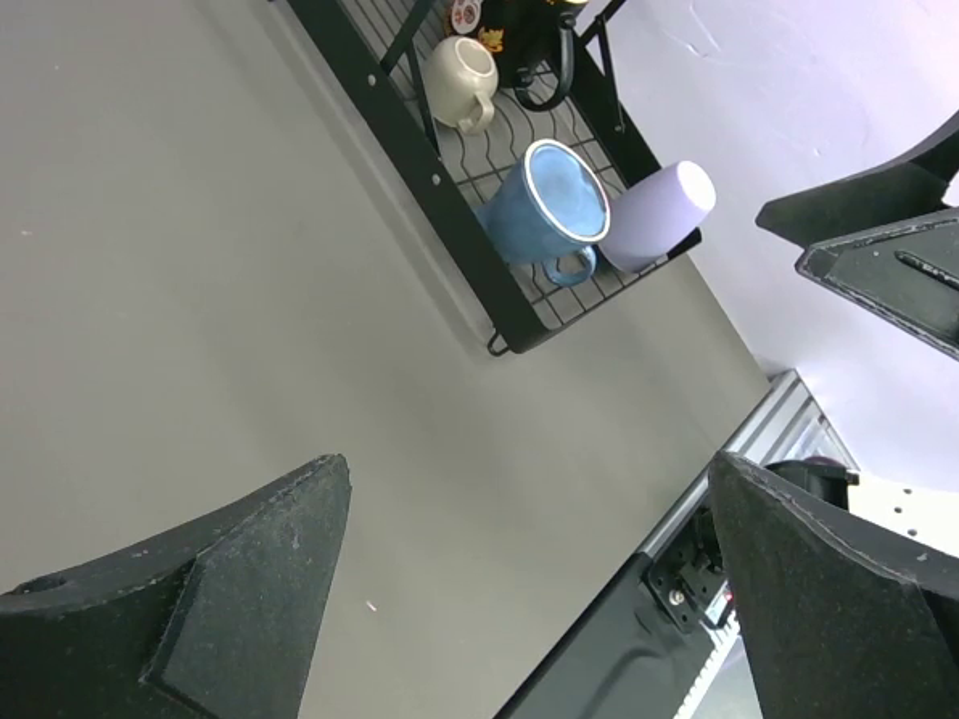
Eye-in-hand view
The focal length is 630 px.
Query: Which side of the jaws is the rack at <404, 161> on in the picture, left or right?
Result: Left
Query: to line up with the blue mug, should the gripper go left or right?
Result: Right
Query: Say the robot moves its gripper 10 in forward in the direction it's pointing. Would the fingertips end up short of where they'd be level with the rack at <404, 161>? True or false?
Result: True
